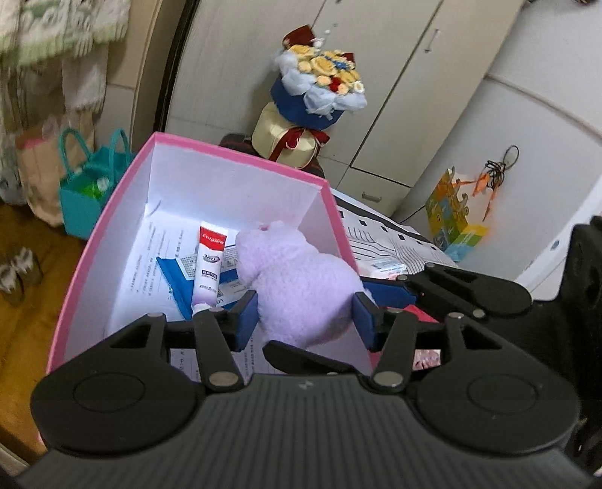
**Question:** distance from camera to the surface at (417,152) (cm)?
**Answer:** 107.2 cm

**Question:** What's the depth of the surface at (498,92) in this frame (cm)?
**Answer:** 81.2 cm

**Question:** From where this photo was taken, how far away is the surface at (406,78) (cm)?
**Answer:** 83.9 cm

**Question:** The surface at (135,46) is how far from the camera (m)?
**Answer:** 0.686 m

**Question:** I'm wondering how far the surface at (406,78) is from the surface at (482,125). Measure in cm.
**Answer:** 36.5 cm

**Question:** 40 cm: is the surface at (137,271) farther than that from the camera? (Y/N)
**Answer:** N

